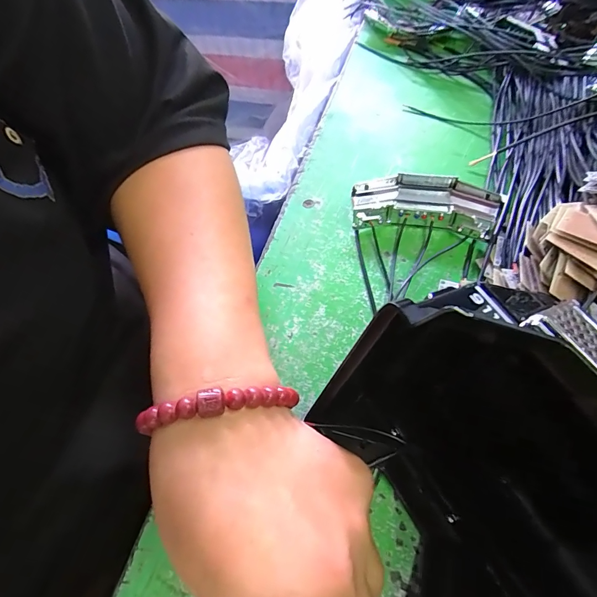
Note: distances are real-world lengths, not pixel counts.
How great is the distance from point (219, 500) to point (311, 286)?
0.532ft

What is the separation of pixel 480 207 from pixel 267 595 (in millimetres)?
252

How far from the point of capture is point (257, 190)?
13.67 inches

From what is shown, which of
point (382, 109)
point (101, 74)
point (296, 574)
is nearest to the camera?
point (296, 574)

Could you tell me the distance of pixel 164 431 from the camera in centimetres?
14.4

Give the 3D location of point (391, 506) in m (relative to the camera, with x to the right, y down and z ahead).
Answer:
(0.048, 0.108, 0.198)

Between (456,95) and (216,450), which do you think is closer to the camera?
(216,450)

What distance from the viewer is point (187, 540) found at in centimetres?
13.1

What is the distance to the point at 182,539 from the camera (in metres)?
0.132

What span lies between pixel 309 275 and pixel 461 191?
0.122 meters

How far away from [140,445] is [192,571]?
0.405 ft

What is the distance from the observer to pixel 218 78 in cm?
24.2

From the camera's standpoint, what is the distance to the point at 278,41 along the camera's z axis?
811mm

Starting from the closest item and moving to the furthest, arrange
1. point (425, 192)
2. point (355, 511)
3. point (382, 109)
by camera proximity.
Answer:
point (355, 511) < point (425, 192) < point (382, 109)

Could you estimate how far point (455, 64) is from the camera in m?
0.379

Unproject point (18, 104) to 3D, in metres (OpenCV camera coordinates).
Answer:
(-0.116, -0.081, 0.158)

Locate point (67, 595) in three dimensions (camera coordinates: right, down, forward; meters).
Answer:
(-0.147, 0.188, 0.242)

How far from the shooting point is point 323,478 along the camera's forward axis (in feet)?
0.483

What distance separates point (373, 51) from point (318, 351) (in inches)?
13.69

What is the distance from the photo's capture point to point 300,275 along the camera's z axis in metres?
0.274

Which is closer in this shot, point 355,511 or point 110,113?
point 355,511

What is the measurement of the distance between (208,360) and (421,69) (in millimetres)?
380

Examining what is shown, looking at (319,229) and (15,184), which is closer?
(15,184)
